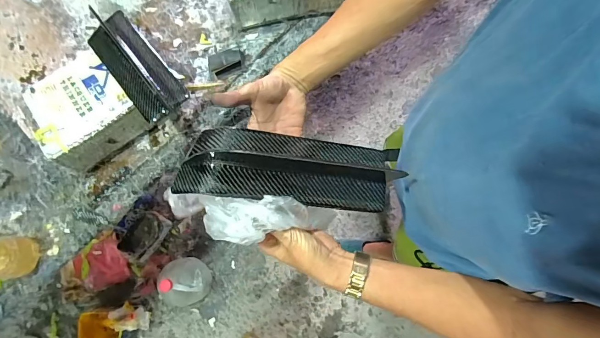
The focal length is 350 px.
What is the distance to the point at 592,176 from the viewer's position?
0.233 m

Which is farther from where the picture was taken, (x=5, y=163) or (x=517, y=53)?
(x=5, y=163)

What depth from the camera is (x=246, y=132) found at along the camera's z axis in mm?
457

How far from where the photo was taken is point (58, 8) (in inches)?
31.33

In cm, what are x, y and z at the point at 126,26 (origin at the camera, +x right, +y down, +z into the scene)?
(-33.8, -27.7, 68.4)

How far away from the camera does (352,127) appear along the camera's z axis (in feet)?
4.867

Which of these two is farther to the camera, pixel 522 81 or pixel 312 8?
pixel 312 8

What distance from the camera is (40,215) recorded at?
0.721 meters

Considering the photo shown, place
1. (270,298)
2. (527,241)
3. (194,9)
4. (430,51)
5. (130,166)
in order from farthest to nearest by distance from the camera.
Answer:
1. (430,51)
2. (270,298)
3. (194,9)
4. (130,166)
5. (527,241)

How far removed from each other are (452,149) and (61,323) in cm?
156.2

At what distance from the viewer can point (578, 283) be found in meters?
0.251

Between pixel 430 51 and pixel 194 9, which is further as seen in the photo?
pixel 430 51

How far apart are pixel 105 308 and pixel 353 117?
1.231 m

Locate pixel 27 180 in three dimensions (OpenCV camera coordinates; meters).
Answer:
(-0.575, 0.025, 0.739)

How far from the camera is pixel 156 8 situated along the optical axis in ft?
2.631

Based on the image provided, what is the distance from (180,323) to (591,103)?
142.9cm

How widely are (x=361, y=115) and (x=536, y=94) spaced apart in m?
1.213

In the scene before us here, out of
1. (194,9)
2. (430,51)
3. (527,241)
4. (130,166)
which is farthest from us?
(430,51)

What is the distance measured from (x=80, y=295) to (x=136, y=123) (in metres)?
1.004

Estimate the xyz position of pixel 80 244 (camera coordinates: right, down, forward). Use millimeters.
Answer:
(-445, 153, 708)

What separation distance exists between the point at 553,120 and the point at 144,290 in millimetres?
1432

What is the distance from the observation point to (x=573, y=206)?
0.250 m

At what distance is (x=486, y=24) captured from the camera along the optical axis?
352 mm
